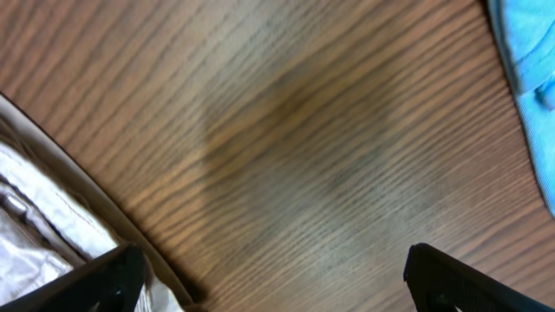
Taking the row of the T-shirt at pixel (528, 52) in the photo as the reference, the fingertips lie below it.
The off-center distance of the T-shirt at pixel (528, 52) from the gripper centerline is 12.5 centimetres right.
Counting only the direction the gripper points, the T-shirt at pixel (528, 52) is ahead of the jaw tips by 7.6 centimetres.
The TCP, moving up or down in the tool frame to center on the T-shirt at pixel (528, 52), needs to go 6.0 centimetres up.
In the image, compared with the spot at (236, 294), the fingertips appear higher.
